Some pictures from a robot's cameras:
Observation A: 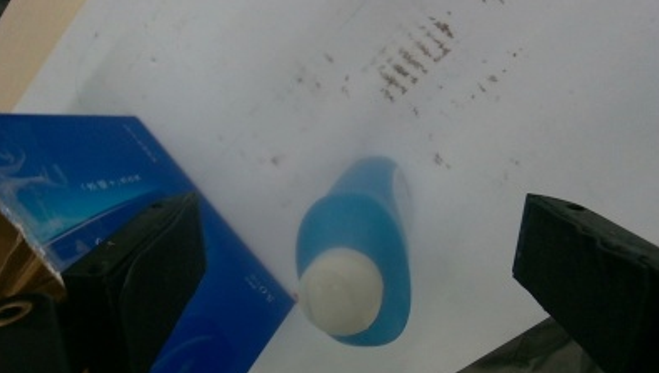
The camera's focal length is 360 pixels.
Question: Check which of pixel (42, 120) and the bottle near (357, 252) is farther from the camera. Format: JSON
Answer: {"estimate": "pixel (42, 120)"}

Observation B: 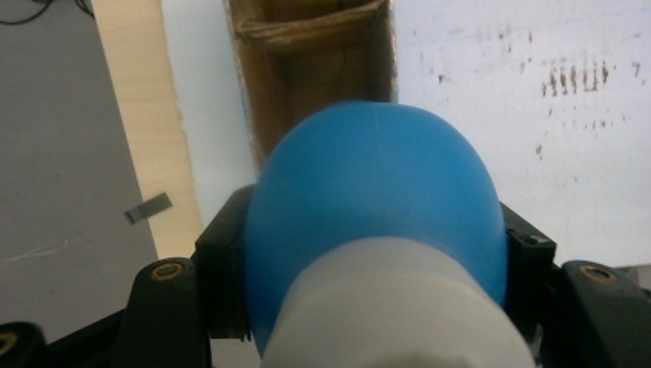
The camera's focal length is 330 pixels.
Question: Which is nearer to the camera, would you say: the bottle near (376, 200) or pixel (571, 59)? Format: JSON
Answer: {"estimate": "bottle near (376, 200)"}

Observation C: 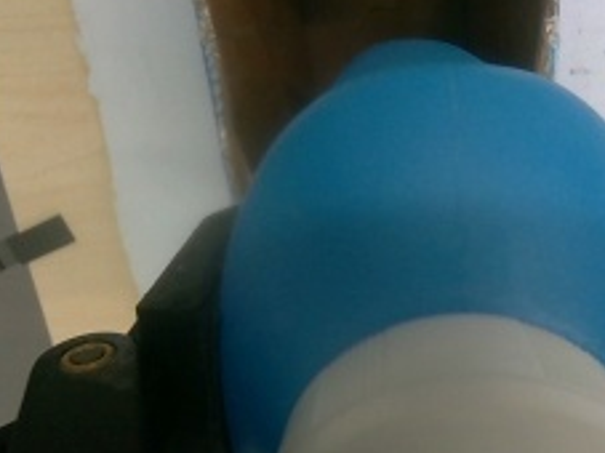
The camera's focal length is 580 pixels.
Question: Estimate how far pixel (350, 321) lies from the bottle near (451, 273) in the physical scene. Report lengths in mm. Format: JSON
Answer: {"estimate_mm": 13}

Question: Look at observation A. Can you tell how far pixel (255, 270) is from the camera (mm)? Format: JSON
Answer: {"estimate_mm": 337}

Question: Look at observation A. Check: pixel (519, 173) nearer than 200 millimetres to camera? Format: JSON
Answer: {"estimate": false}

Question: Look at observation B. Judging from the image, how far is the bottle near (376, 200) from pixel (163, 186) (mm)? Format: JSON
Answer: {"estimate_mm": 410}

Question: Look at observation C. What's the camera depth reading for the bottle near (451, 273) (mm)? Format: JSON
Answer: {"estimate_mm": 65}

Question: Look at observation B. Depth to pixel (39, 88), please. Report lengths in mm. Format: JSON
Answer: {"estimate_mm": 977}

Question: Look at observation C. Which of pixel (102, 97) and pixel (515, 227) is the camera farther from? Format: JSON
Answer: {"estimate": "pixel (102, 97)"}

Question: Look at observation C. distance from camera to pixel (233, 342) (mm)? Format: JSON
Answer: {"estimate_mm": 77}

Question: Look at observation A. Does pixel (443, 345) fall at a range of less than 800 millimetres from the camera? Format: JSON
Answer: {"estimate": true}

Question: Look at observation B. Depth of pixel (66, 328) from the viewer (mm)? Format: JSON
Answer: {"estimate_mm": 1148}

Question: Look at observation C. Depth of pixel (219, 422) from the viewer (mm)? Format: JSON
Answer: {"estimate_mm": 79}

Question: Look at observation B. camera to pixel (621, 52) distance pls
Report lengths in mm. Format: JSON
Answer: {"estimate_mm": 357}

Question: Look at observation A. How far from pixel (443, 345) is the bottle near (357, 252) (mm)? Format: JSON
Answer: {"estimate_mm": 238}

